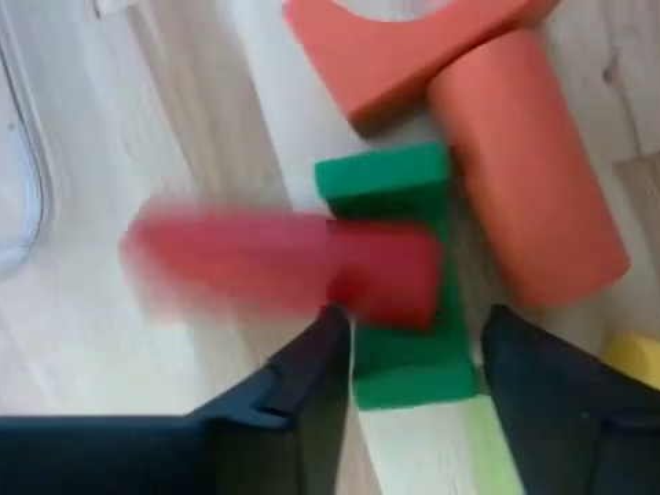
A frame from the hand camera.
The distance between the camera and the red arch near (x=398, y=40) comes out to 9.5 cm.
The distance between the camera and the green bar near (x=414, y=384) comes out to 10.1 cm.
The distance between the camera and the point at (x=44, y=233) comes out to 14.7 cm.
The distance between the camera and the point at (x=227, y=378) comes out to 14.2 cm.
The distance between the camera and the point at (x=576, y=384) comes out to 6.3 cm.
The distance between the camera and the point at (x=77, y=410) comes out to 15.1 cm.
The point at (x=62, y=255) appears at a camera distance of 14.7 cm.
